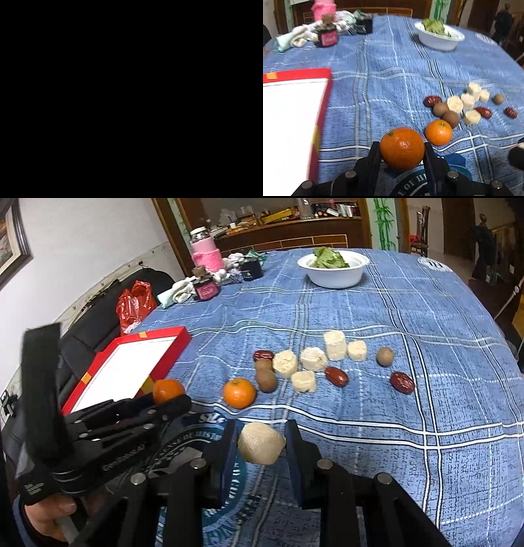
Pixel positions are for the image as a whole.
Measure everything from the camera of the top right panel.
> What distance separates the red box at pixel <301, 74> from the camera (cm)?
Approximately 22.0 cm.
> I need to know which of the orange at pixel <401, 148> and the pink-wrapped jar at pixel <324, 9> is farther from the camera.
The pink-wrapped jar.
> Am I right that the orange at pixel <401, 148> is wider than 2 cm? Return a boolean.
True
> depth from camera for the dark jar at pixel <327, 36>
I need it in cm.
Approximately 32.3 cm.
